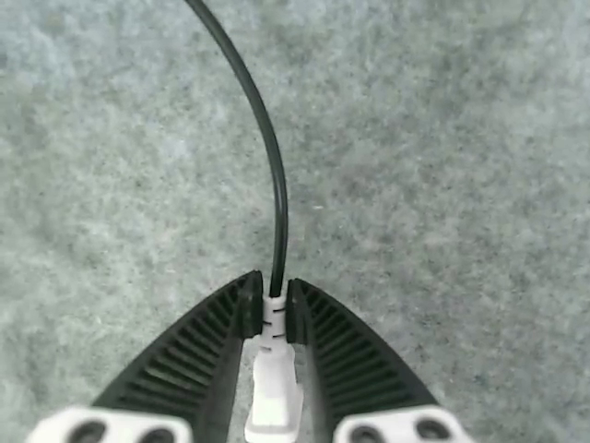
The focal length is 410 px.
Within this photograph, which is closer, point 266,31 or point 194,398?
point 194,398

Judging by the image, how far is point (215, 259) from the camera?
133 mm

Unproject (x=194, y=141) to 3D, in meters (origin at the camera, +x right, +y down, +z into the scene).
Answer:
(-0.035, -0.025, 0.130)

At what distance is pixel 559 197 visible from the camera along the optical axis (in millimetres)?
129

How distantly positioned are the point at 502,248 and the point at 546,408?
5.6 centimetres

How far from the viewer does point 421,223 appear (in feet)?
0.43

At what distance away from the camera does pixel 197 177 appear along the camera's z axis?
0.13 m

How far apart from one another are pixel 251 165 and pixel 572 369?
0.12 m

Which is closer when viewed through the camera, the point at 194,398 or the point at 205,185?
the point at 194,398

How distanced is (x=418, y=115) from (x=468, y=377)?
0.09 metres

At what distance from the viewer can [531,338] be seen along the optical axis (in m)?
0.13

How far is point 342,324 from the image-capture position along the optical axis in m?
0.10

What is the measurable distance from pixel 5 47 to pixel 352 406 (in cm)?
14.5

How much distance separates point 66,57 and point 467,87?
0.12m

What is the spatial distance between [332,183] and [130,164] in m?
0.06

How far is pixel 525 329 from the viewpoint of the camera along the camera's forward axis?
134 millimetres

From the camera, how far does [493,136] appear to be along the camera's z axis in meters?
0.13

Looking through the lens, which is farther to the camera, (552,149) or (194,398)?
(552,149)

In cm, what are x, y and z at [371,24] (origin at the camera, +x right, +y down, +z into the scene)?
(2.0, -5.9, 12.6)

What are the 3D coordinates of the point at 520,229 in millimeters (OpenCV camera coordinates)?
(67, 2, 130)

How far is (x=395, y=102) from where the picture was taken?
128 millimetres
